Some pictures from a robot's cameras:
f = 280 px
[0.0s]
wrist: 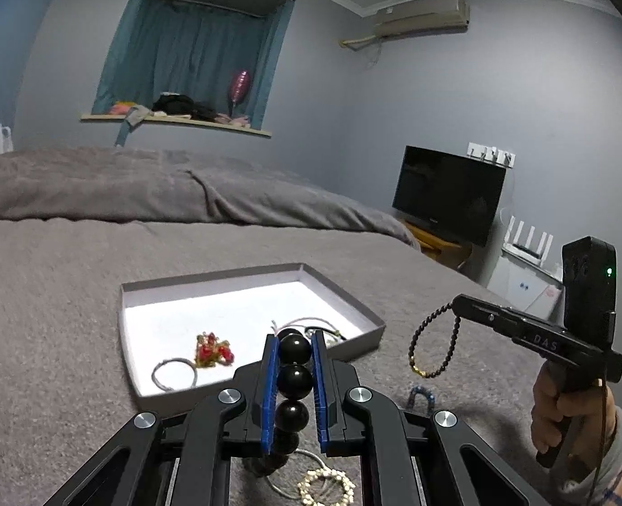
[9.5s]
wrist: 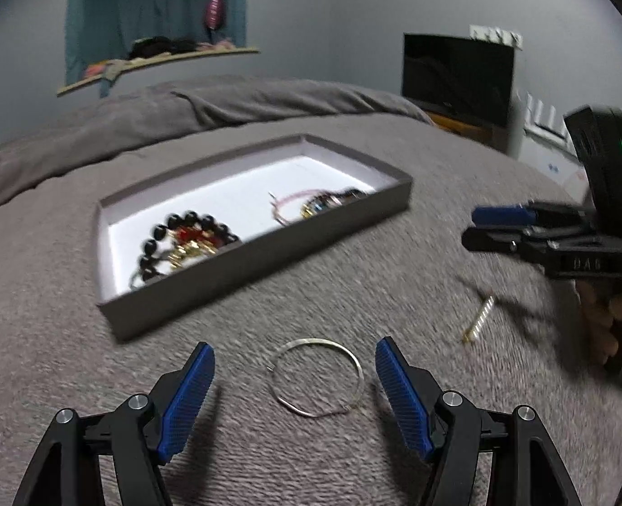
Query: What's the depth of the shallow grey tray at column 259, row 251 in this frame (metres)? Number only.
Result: 0.18
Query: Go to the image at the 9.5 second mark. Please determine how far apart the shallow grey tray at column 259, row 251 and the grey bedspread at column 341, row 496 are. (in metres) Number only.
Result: 0.15
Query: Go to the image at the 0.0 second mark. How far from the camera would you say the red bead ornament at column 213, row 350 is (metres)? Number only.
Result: 0.26
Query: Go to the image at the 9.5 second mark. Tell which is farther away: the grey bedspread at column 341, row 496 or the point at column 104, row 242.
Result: point at column 104, row 242
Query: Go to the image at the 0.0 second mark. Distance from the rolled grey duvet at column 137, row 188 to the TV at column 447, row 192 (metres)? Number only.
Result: 1.52
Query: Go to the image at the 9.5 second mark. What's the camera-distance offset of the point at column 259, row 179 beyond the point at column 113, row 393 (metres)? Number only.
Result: 0.22
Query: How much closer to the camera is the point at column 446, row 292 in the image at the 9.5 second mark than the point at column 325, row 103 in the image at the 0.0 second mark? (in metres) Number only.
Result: 2.22
